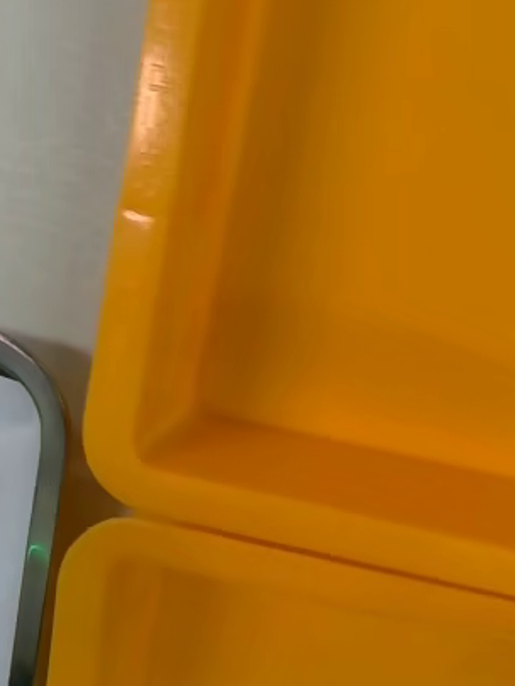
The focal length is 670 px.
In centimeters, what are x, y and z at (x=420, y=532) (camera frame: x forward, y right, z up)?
(20.3, 5.1, -5.9)

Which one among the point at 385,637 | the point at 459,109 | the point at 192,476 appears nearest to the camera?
the point at 192,476

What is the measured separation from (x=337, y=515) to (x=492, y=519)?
57 millimetres

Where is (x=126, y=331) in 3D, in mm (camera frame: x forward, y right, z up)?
(209, -40, 3)

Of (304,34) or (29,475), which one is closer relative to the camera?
(304,34)

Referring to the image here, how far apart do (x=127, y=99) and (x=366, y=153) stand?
94mm

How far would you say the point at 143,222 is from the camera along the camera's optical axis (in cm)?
20.6

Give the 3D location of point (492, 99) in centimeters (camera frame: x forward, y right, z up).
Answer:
(24.6, 8.5, 8.8)

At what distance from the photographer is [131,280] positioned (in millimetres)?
207

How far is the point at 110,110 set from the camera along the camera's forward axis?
268 mm

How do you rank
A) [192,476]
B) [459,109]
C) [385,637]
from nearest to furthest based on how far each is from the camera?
[192,476] < [459,109] < [385,637]

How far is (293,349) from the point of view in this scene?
0.875ft

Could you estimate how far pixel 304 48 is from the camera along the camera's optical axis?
25.4cm

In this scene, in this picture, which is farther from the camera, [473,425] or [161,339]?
[473,425]

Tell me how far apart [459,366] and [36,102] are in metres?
0.194

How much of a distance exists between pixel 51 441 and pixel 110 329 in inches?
2.99

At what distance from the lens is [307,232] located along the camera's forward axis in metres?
0.261

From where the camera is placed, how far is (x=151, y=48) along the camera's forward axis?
20.1cm

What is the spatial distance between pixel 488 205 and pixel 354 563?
140 mm

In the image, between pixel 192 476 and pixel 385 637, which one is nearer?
pixel 192 476

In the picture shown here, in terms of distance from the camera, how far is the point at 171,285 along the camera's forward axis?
22.0 centimetres

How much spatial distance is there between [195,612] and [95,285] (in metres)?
0.147

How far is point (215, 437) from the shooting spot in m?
0.250
